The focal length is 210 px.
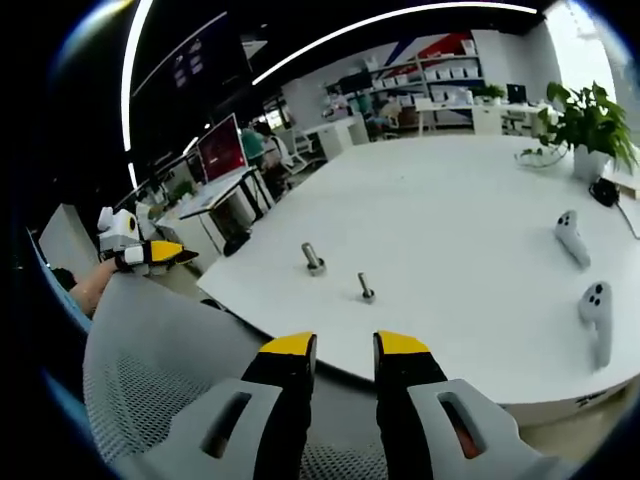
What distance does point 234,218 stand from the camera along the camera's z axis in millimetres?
2435

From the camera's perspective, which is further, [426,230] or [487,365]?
[426,230]

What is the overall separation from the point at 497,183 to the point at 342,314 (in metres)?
0.54

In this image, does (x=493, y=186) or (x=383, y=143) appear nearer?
(x=493, y=186)

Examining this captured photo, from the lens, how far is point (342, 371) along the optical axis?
24.5 cm

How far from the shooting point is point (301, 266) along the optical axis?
0.46 m

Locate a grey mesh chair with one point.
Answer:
(160, 350)

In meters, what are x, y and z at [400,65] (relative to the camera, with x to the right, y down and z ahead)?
(1.539, -4.153, 3.578)

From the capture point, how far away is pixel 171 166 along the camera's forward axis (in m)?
4.02

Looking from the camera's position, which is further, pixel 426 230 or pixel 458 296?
pixel 426 230

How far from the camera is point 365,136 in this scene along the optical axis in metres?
3.69

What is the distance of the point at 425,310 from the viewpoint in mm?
277

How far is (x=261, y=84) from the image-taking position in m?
4.58

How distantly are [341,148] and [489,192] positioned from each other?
3.29 m

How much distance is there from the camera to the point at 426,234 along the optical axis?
40.5 cm

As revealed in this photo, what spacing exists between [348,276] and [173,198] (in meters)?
4.03

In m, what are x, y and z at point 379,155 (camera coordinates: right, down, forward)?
(0.209, -0.404, 0.940)

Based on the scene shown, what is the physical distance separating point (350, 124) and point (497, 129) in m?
2.59
